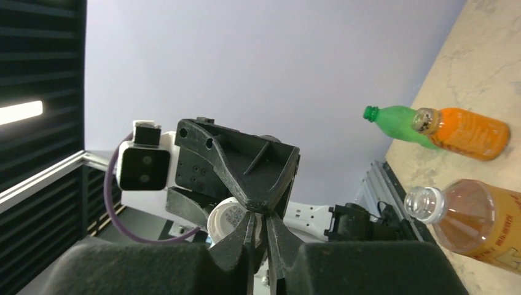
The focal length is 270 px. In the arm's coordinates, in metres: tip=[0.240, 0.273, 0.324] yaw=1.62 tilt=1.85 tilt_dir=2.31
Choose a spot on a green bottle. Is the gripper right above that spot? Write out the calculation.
Green bottle: at (391, 118)
Going straight down, the gripper lands at: (260, 216)
Error right in the picture ≈ 0.225 m
Error up in the picture ≈ 0.314 m
Picture right, in the arm's axes = (cos(yaw), sin(yaw)) = (cos(1.62), sin(1.62)) = (-0.049, 0.999)
Picture up, in the arm's axes = (-sin(yaw), cos(yaw)) = (-0.999, -0.049)
Move = error right × picture right + error up × picture up = 0.225 × (-0.049, 0.999) + 0.314 × (-0.999, -0.049) = (-0.325, 0.209) m
Goal = tip + move = (0.240, 0.273) + (-0.325, 0.209) = (-0.085, 0.482) m
Length of the move = √((-0.325)² + 0.209²) = 0.386 m
Lined up (within 0.02 m)? 0.386 ≥ 0.02, so no
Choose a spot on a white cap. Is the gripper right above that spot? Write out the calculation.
White cap: at (219, 216)
Going straight down, the gripper lands at: (260, 216)
Error right in the picture ≈ -0.008 m
Error up in the picture ≈ -0.001 m
Picture right, in the arm's axes = (cos(yaw), sin(yaw)) = (cos(1.62), sin(1.62)) = (-0.049, 0.999)
Picture up, in the arm's axes = (-sin(yaw), cos(yaw)) = (-0.999, -0.049)
Move = error right × picture right + error up × picture up = -0.008 × (-0.049, 0.999) + (-0.001) × (-0.999, -0.049) = (0.001, -0.008) m
Goal = tip + move = (0.240, 0.273) + (0.001, -0.008) = (0.241, 0.265) m
Length of the move = √(0.001² + (-0.008)²) = 0.008 m
Lined up (within 0.02 m)? 0.008 < 0.02, so yes
